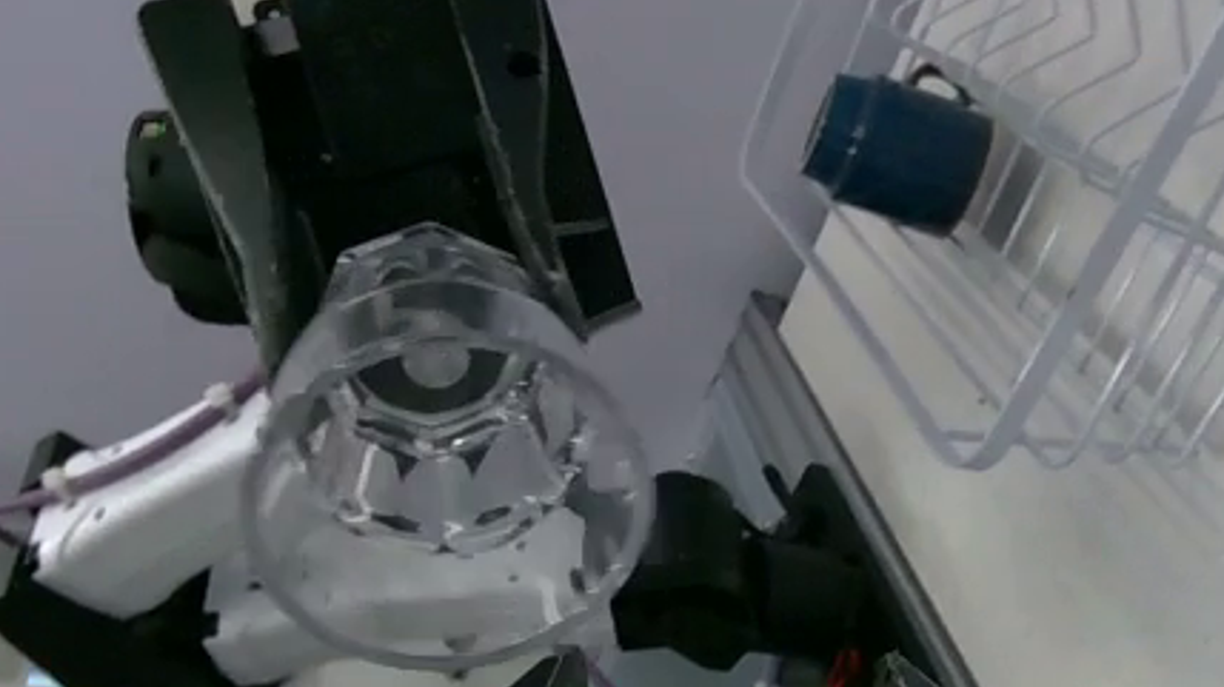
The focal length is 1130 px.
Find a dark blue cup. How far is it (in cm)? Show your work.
Pixel: (900, 152)
Endpoints: (817, 120), (980, 174)
Apparent span = sqrt((980 - 817)^2 + (174 - 120)^2) = 172 px
True span ≈ 8.3 cm
Distance from the camera = focal length * true span / apparent span = 1130 * 8.3 / 172 = 54.5 cm
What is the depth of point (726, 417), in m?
0.84
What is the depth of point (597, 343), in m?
0.82
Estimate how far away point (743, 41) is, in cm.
71.4
